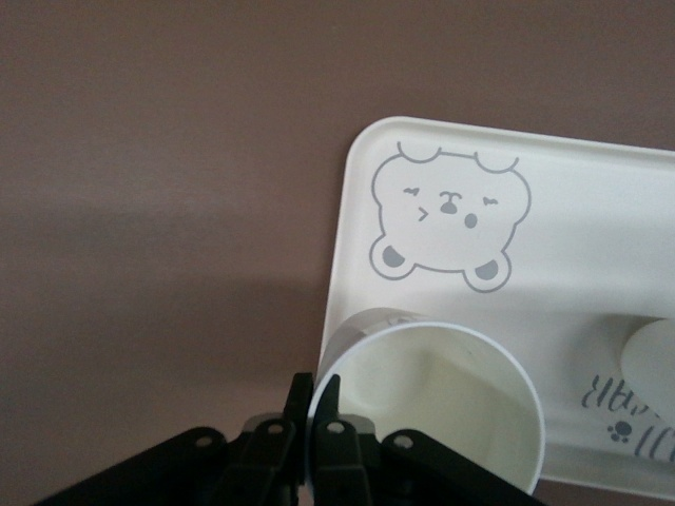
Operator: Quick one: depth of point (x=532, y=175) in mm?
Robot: 263
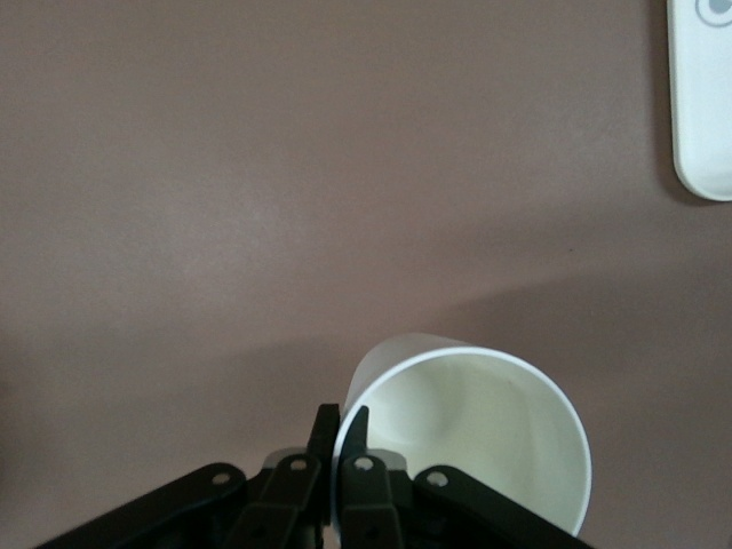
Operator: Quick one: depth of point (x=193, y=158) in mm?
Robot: 318
